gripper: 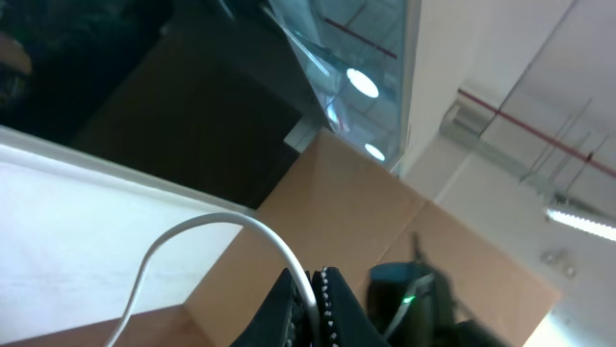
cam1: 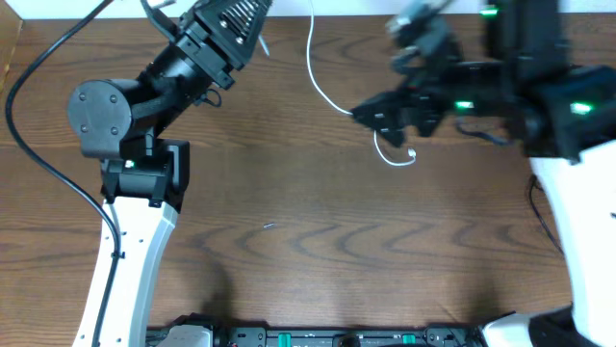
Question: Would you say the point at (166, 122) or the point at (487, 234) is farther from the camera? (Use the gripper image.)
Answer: point at (487, 234)

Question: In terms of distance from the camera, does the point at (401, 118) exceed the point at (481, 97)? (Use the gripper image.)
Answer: No.

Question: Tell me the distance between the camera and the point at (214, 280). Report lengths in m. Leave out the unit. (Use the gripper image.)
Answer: 1.042

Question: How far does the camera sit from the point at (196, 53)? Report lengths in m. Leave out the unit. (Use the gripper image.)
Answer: 0.630

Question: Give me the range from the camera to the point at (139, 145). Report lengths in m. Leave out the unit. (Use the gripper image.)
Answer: 0.645

